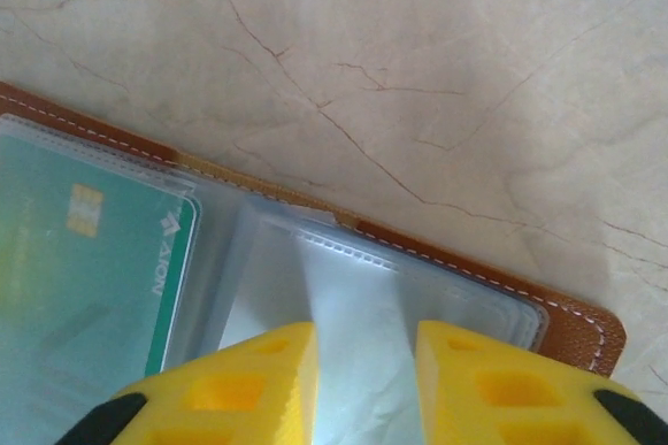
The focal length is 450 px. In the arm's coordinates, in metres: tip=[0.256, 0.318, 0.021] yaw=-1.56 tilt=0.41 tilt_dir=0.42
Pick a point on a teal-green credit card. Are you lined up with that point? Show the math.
Teal-green credit card: pixel (94, 239)
Going straight down, the gripper lands at: (371, 331)
Error right in the image ≈ -0.061 m
Error up in the image ≈ 0.021 m
Image right, in the arm's axes = (cos(yaw), sin(yaw)) = (cos(-1.56), sin(-1.56)) = (0.011, -1.000)
Image up, in the arm's axes = (-sin(yaw), cos(yaw)) = (1.000, 0.011)
Move = error right × image right + error up × image up = -0.061 × (0.011, -1.000) + 0.021 × (1.000, 0.011) = (0.020, 0.061) m
New position = tip + move = (0.256, 0.318) + (0.020, 0.061) = (0.276, 0.379) m
Distance to move = √(0.020² + 0.061²) = 0.064 m
Lined up (within 0.02 m)? 0.064 ≥ 0.02, so no
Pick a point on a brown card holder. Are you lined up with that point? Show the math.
Brown card holder: pixel (585, 335)
Going straight down, the gripper lands at: (371, 331)
Error right in the image ≈ 0.045 m
Error up in the image ≈ 0.002 m
Image right, in the arm's axes = (cos(yaw), sin(yaw)) = (cos(-1.56), sin(-1.56)) = (0.011, -1.000)
Image up, in the arm's axes = (-sin(yaw), cos(yaw)) = (1.000, 0.011)
Move = error right × image right + error up × image up = 0.045 × (0.011, -1.000) + 0.002 × (1.000, 0.011) = (0.002, -0.045) m
New position = tip + move = (0.256, 0.318) + (0.002, -0.045) = (0.258, 0.273) m
Distance to move = √(0.002² + (-0.045)²) = 0.045 m
Lined up (within 0.02 m)? 0.045 ≥ 0.02, so no
